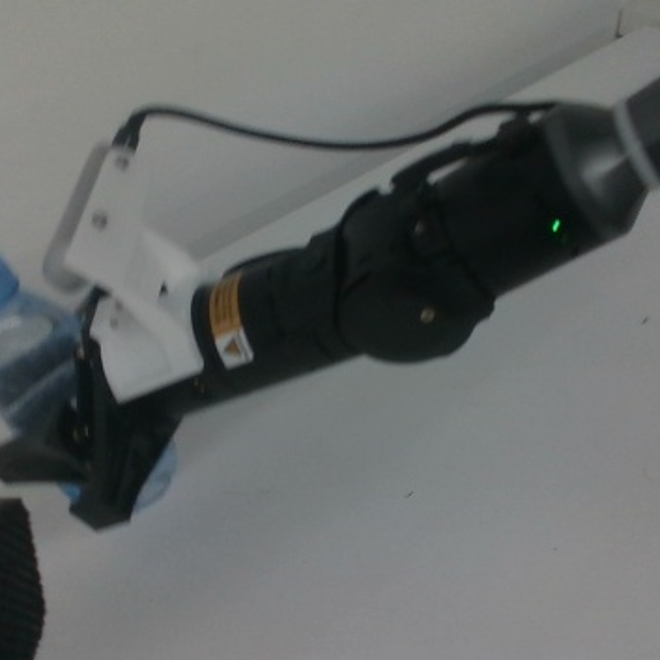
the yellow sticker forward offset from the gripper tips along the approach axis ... 0.26 m
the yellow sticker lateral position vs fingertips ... left 0.05 m
